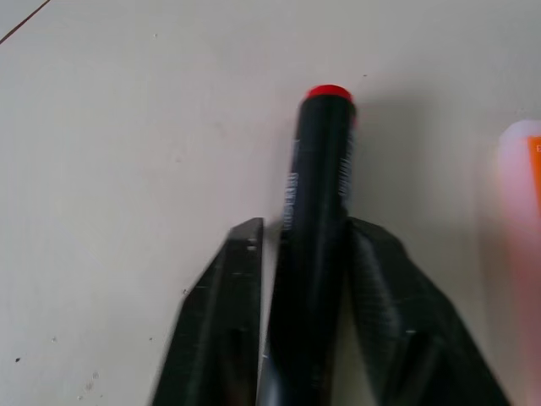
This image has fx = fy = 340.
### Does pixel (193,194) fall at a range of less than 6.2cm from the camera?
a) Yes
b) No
b)

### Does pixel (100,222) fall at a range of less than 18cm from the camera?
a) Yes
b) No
a)

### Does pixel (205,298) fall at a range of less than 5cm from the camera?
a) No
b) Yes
a)

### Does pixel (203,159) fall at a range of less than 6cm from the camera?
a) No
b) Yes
a)

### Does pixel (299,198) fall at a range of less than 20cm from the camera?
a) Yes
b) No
a)

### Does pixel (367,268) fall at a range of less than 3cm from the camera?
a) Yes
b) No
b)

